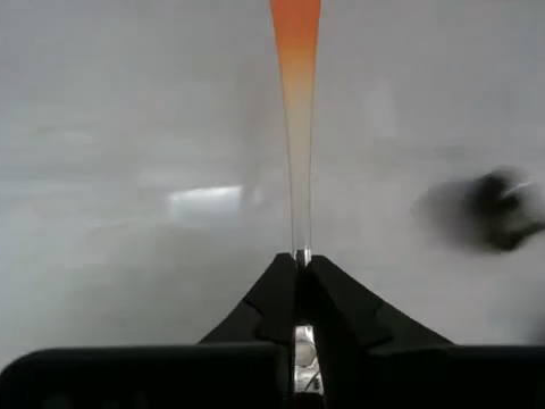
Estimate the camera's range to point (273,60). 17.9 centimetres.
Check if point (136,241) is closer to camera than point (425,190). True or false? True.
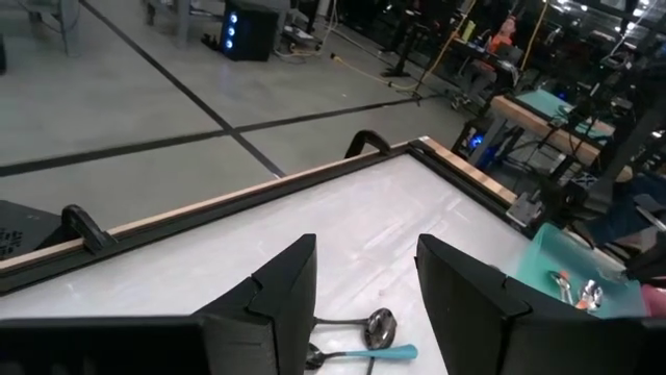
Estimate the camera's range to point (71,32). 239.2 centimetres.
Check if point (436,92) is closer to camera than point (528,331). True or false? False.
